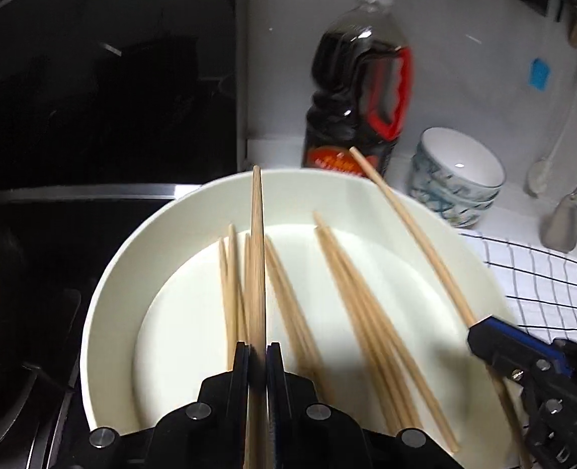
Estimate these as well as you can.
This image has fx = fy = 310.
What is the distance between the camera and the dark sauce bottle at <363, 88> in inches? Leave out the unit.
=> 10.4
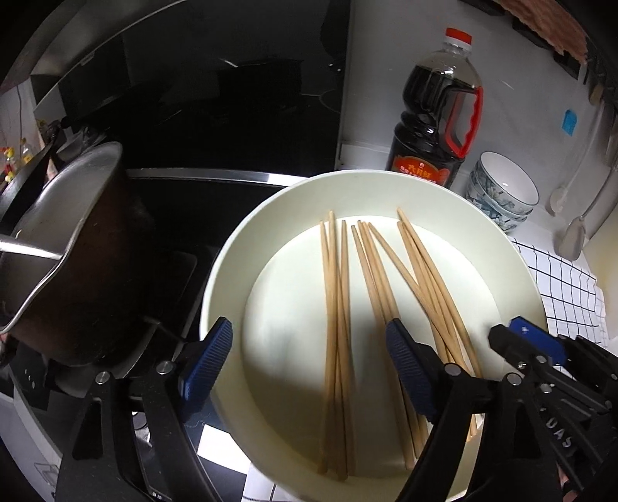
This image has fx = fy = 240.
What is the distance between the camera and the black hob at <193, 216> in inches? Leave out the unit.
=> 11.7
